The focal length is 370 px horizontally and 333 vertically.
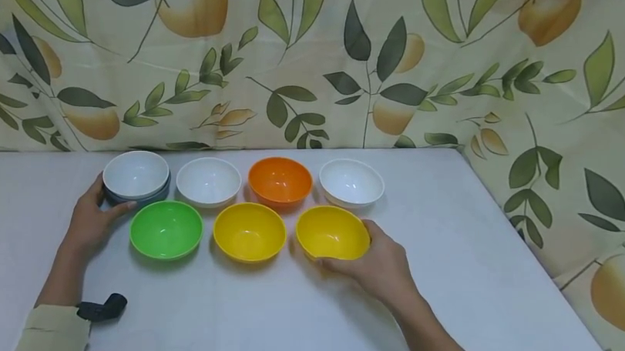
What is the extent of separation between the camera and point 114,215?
53.7cm

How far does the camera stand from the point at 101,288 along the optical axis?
50.0cm

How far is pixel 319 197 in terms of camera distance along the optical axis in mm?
699

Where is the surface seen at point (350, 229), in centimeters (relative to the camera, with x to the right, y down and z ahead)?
(5.8, 9.6, 62.7)

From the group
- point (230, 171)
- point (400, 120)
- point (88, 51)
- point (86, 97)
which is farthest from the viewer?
point (400, 120)

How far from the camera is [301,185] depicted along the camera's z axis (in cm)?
70.4

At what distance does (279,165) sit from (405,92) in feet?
0.892

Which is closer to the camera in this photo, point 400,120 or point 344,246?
point 344,246

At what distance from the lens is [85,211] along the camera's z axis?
508mm

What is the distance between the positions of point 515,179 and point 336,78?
1.194 feet

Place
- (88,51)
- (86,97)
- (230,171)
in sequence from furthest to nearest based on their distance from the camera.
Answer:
(230,171) > (86,97) > (88,51)

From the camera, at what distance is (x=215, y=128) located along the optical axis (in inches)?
26.22

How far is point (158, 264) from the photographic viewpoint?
0.550 metres

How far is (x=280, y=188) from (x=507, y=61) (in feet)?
1.504

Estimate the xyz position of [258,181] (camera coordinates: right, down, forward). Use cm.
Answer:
(-9.9, 1.2, 67.4)

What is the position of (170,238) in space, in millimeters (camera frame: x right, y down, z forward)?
(-220, 111, 554)

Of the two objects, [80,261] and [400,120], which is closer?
[80,261]

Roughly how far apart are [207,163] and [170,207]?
12.8 centimetres

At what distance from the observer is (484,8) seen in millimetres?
588

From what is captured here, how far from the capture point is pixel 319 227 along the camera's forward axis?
0.625 m

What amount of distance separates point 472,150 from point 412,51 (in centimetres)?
29.1

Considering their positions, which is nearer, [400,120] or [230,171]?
[230,171]

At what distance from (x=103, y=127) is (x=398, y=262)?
1.726 ft
